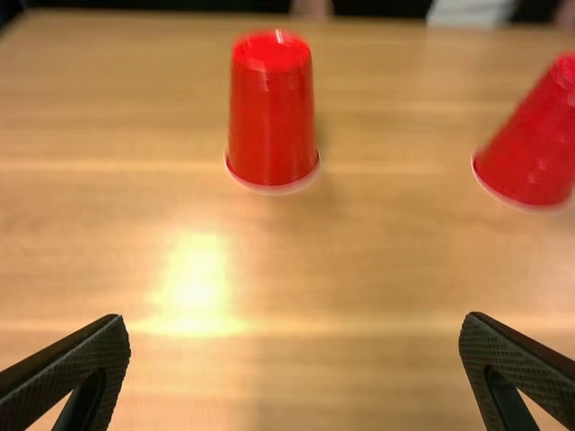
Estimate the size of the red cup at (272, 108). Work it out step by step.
Actual size ~ 13.8 cm
Edges: (272, 30), (272, 192)
Apparent size = 192 - 30 = 162 px
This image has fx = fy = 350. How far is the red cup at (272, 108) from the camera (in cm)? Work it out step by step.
Depth = focal length * actual size / apparent size = 350 * 13.8 / 162 = 29.8 cm
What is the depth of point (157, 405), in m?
0.215
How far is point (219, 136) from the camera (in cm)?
37.9
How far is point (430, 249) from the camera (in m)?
0.298
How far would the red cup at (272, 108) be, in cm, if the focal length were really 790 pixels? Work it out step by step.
Depth = focal length * actual size / apparent size = 790 * 13.8 / 162 = 67.3 cm
